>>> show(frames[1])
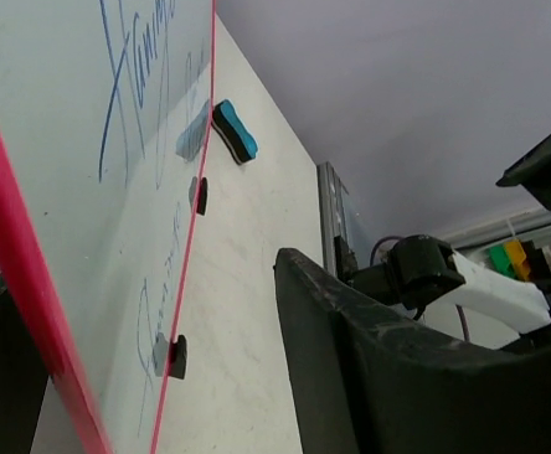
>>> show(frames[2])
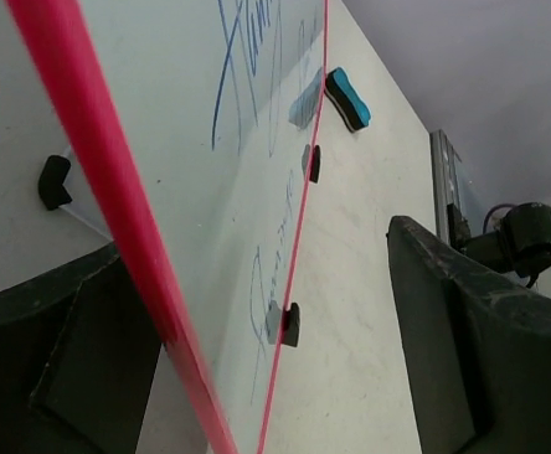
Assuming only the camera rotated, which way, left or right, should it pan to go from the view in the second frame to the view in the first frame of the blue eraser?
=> right
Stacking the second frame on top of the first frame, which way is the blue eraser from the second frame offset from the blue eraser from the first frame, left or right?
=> right
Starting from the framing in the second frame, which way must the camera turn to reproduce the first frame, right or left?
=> right
